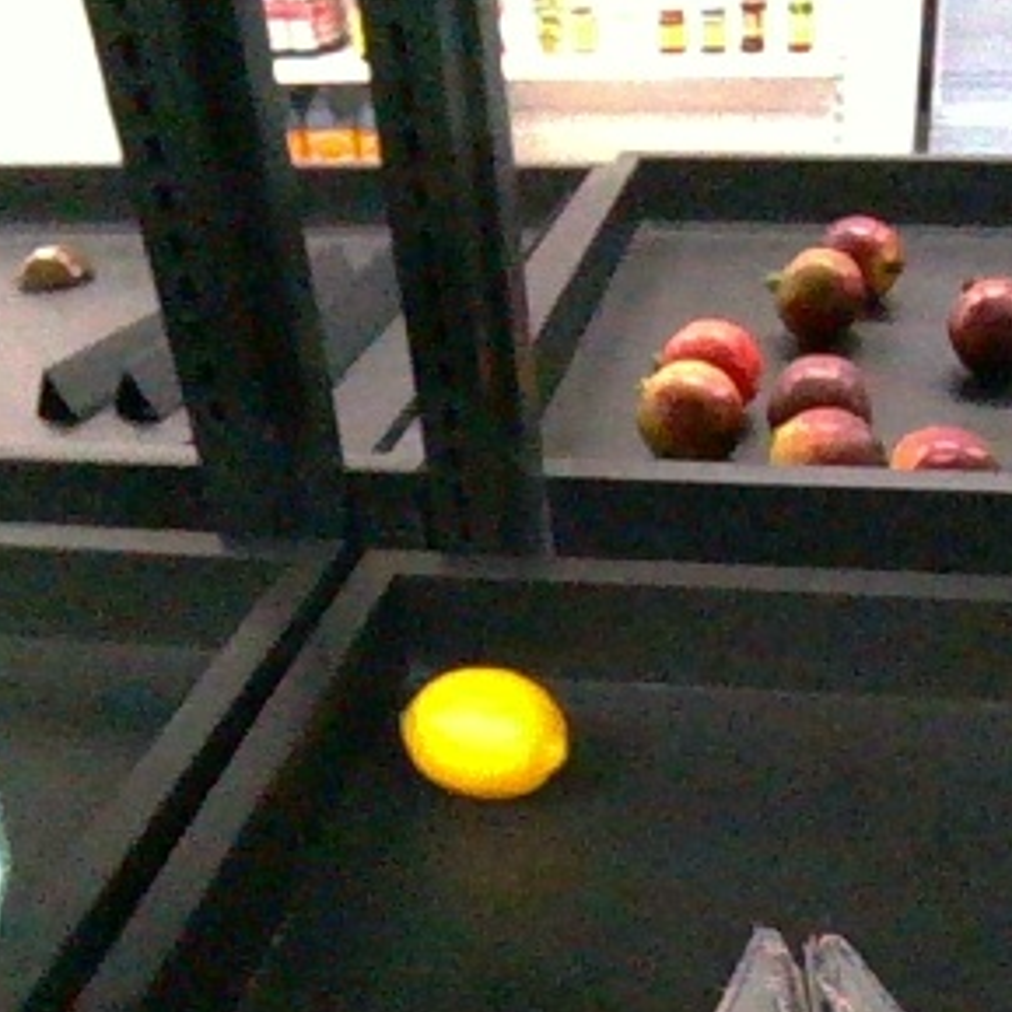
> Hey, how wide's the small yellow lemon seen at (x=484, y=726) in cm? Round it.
9 centimeters.
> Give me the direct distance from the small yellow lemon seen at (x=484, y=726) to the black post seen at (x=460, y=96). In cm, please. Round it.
34 centimeters.
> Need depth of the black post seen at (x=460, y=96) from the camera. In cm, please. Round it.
74 centimeters.
